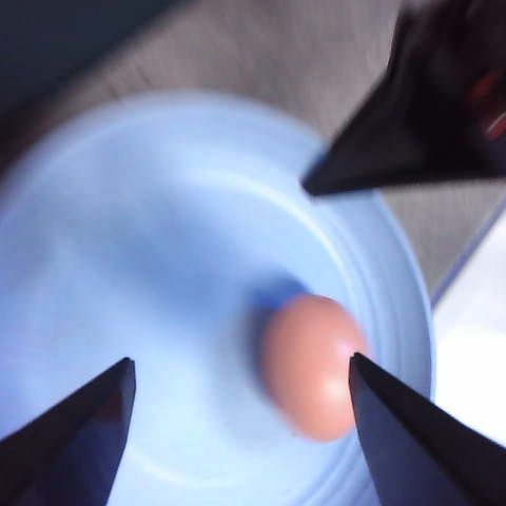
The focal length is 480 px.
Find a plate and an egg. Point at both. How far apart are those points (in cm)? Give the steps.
Plate: at (146, 237), depth ≈ 22.4 cm
Egg: at (312, 336), depth ≈ 20.1 cm
Offset in the image plane ≈ 8.6 cm
Depth offset = 22.4 - 20.1 = 2.3 cm
Total distance = sqrt(offset in the image plane^2 + depth offset^2) = sqrt(8.6^2 + 2.3^2) = 8.9 cm
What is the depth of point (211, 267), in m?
0.23
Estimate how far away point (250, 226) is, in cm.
24.4
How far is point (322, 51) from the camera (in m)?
0.37
